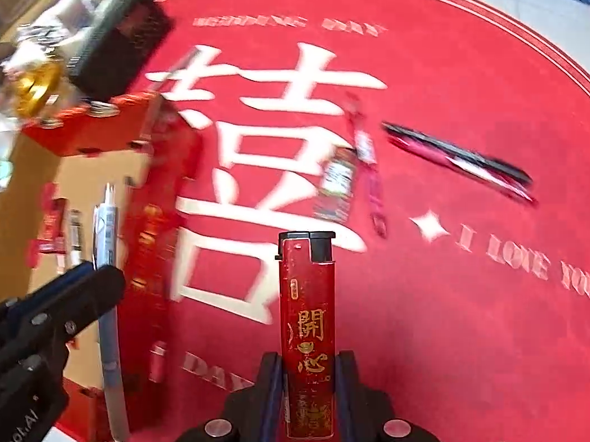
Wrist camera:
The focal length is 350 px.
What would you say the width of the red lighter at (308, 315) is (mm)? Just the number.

19

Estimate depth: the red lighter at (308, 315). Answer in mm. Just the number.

118

